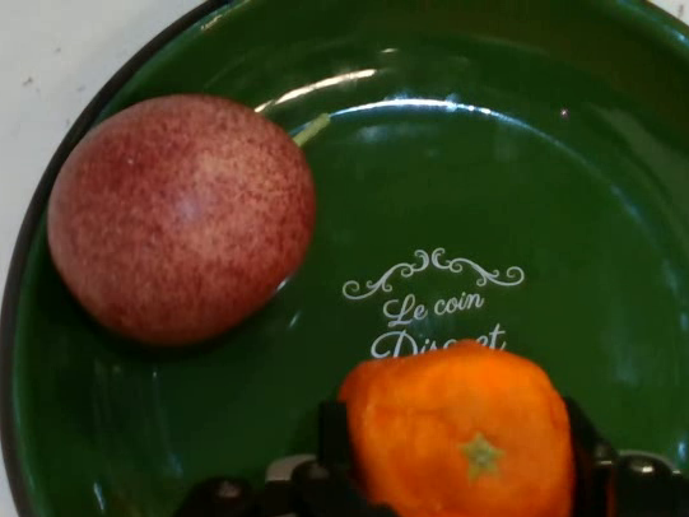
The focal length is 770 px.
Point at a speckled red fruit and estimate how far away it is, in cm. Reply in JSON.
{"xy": [182, 215], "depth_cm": 17.2}
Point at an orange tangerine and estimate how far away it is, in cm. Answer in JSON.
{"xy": [460, 447], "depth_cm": 15.7}
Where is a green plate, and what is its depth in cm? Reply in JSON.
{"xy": [613, 192], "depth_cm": 23.6}
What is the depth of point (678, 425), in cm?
22.3
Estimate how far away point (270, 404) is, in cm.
22.1
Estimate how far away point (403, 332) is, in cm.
22.7
